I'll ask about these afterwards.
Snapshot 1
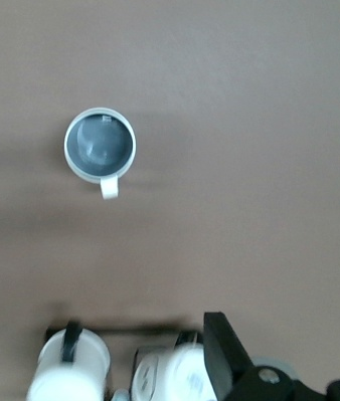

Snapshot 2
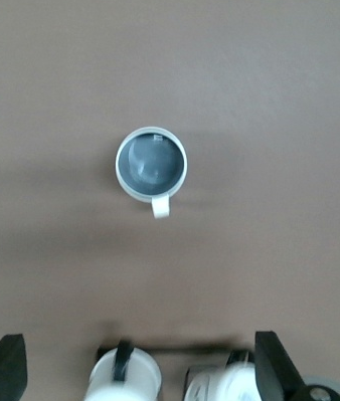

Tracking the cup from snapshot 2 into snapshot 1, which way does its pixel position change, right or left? left
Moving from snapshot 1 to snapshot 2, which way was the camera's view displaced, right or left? left
